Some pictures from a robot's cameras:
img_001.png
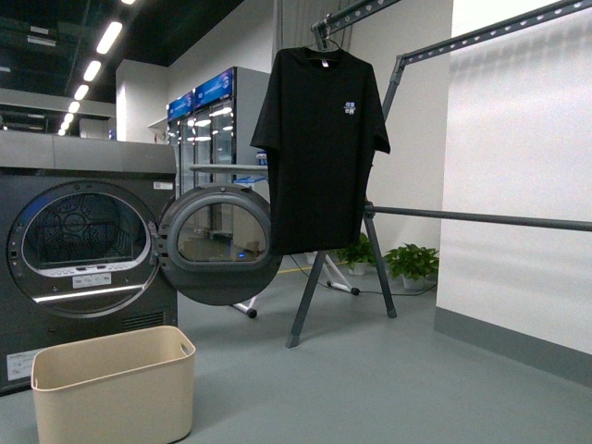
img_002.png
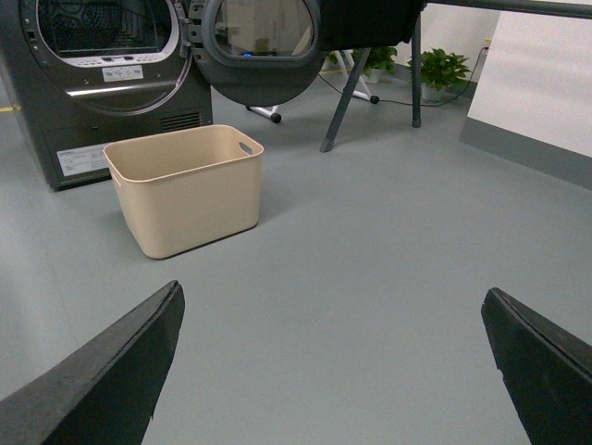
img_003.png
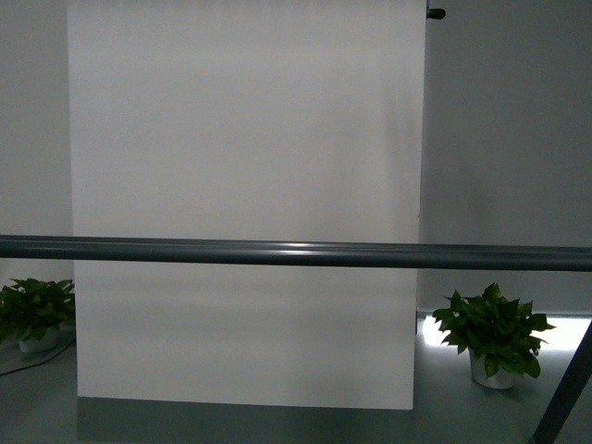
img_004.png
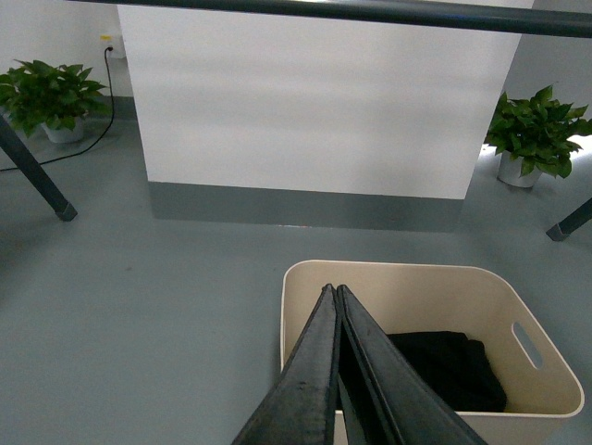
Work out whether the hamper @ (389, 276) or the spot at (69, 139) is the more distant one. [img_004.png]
The spot at (69, 139)
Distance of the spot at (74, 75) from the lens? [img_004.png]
Around 141.1 cm
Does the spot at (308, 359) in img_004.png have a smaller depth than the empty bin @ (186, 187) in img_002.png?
Yes
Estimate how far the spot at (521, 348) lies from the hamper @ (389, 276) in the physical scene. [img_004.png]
Around 21.9 cm
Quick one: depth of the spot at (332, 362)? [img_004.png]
Around 7.0 cm
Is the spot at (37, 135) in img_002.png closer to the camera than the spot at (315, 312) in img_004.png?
No
